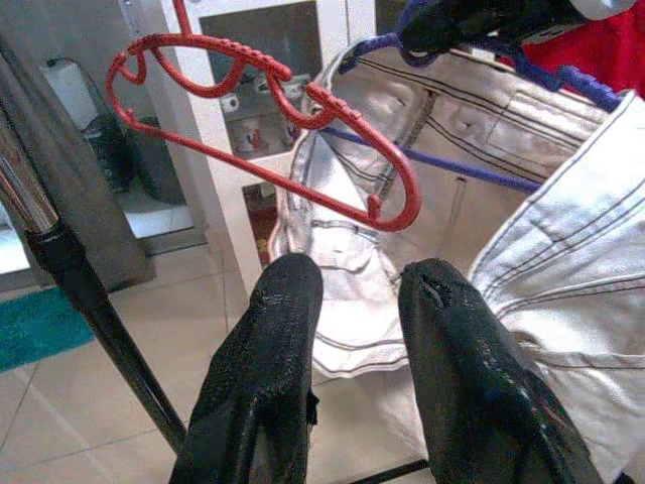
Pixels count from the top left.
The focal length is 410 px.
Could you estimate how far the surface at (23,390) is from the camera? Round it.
101 centimetres.
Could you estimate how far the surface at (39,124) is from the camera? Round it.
95 centimetres.
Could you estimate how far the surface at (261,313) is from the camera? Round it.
7 centimetres.
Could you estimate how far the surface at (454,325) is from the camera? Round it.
7 centimetres.
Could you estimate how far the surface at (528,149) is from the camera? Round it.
29 centimetres.
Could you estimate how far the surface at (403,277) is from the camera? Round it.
10 centimetres.
